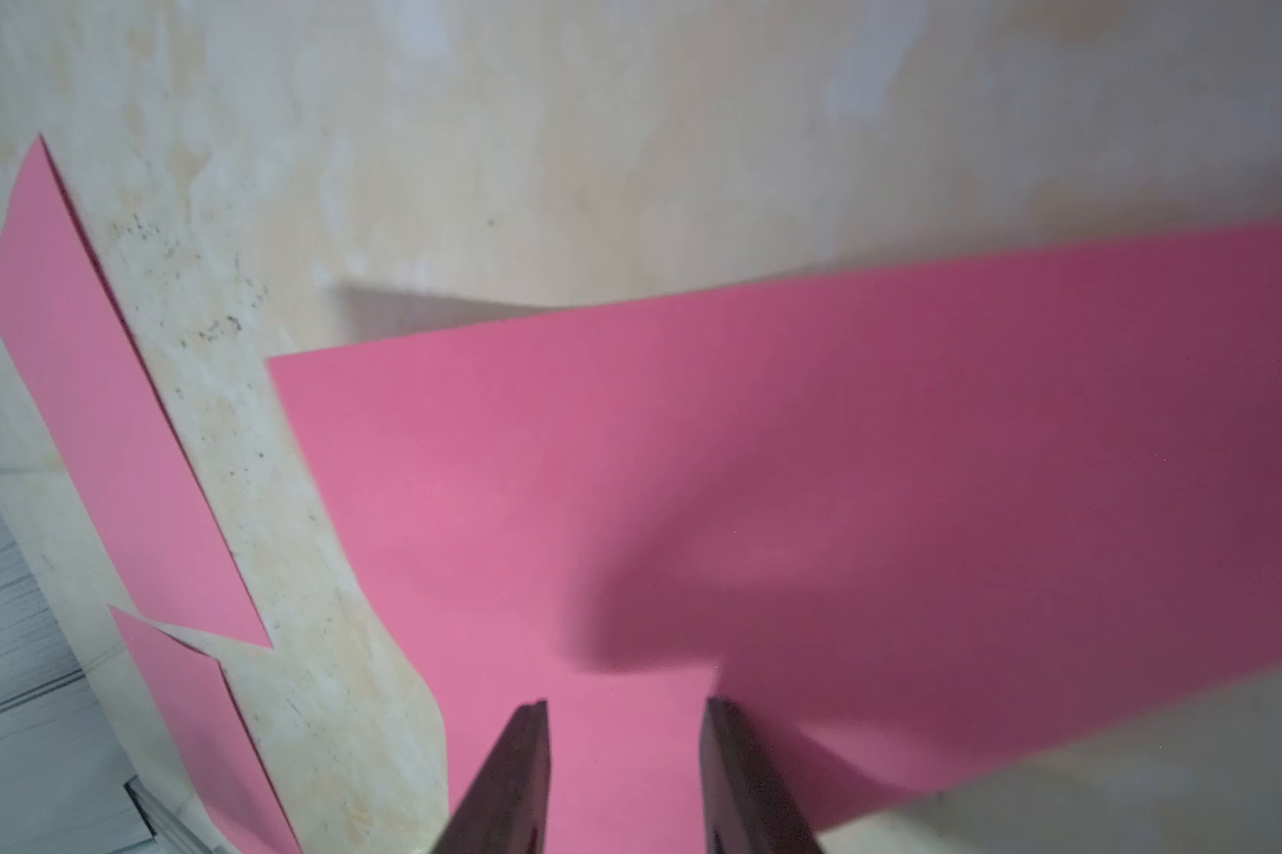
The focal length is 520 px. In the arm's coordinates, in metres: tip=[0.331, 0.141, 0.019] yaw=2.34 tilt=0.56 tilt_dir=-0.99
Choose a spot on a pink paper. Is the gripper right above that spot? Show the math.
Pink paper: at (956, 508)
Spot straight below the gripper: (647, 689)
Error right in the image ≈ 0.041 m
Error up in the image ≈ 0.049 m
Image right, in the arm's axes = (cos(yaw), sin(yaw)) = (cos(2.34), sin(2.34)) = (-0.696, 0.718)
Image up, in the arm's axes = (-sin(yaw), cos(yaw)) = (-0.718, -0.696)
Move = error right × image right + error up × image up = 0.041 × (-0.696, 0.718) + 0.049 × (-0.718, -0.696) = (-0.064, -0.005) m
Goal = tip + move = (0.331, 0.141) + (-0.064, -0.005) = (0.267, 0.136) m
Distance to move = √((-0.064)² + (-0.005)²) = 0.064 m
Lined up (within 0.02 m)? 0.064 ≥ 0.02, so no
